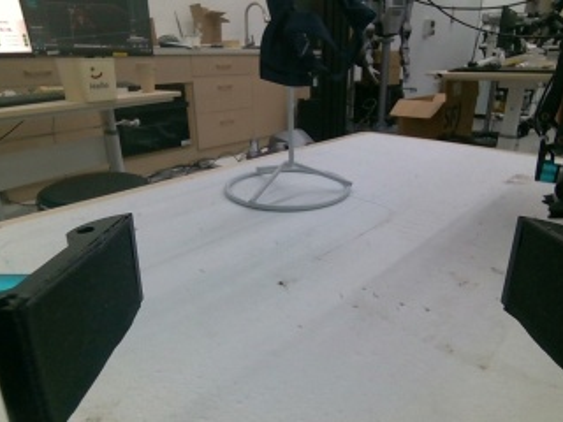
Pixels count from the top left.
Can you measure point (433, 301) to the speckled white table mat @ (368, 264)?
Answer:
about 5.3 cm
Of point (375, 101) and the speckled white table mat @ (368, 264), which sits deeper in the scene?
Answer:
point (375, 101)
Depth of point (278, 229) minus depth of point (203, 368)?
Answer:
about 14.5 cm
Give an estimate of the distance between point (78, 108) and point (203, 368).
Answer:
about 138.1 cm
